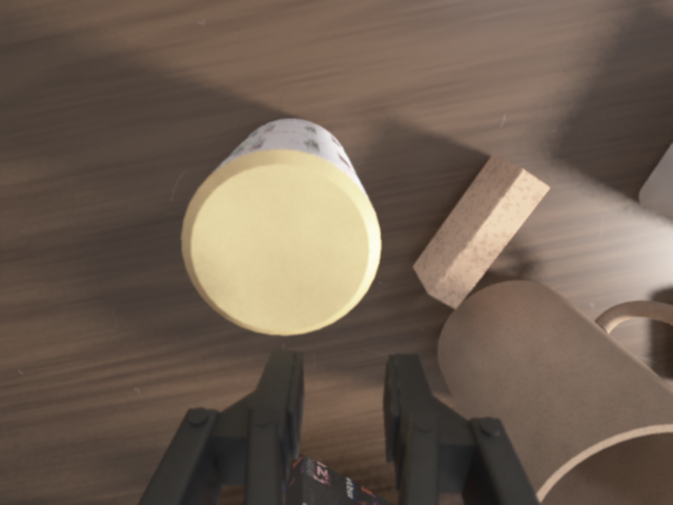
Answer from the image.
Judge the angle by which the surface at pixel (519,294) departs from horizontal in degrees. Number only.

90

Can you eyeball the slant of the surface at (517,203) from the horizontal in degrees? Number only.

0

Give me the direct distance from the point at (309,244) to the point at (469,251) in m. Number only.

0.122

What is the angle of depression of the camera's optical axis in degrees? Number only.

69

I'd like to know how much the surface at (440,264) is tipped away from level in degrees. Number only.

90

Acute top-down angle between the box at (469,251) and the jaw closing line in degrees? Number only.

59

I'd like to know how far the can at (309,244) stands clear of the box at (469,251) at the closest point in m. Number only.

0.059

